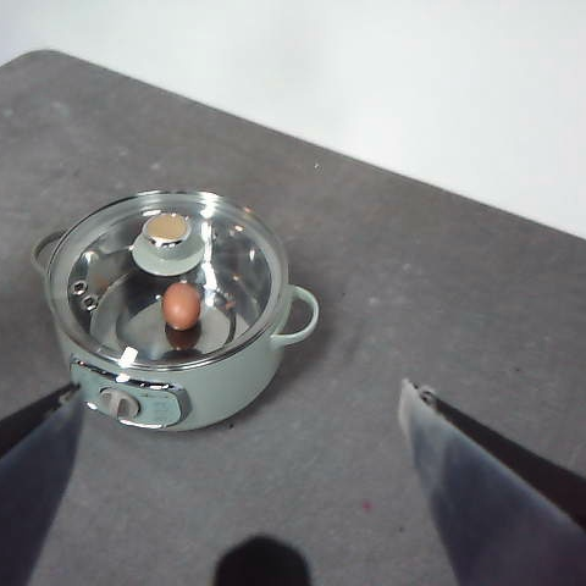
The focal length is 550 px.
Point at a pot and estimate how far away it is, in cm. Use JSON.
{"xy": [151, 375], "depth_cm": 48.4}
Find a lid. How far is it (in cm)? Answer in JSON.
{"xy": [114, 265], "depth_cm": 61.3}
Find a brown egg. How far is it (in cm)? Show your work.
Location: (181, 308)
Opposite edges: (181, 283), (181, 330)
Size in the image = 330 - 283 = 47 px
Actual size: about 5.0 cm
Depth = focal length * actual size / size in the image = 550 * 5.0 / 47 = 58.5 cm
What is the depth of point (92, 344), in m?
0.500
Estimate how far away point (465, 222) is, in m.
0.815
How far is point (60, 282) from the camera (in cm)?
54.2
